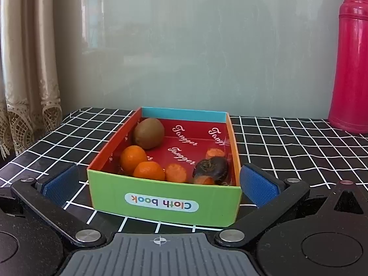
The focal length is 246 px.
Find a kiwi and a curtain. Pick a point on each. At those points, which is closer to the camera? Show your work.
Kiwi: at (149, 133), depth ≈ 41.2 cm
Curtain: at (23, 27), depth ≈ 57.1 cm
Comparison: 41.2 < 57.1
Closer: kiwi
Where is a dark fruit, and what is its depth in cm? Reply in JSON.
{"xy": [210, 168], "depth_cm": 31.3}
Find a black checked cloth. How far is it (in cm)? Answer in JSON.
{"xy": [291, 152], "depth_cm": 40.3}
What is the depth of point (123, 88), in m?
0.685
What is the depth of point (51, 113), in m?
0.662
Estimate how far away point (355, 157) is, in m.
0.353
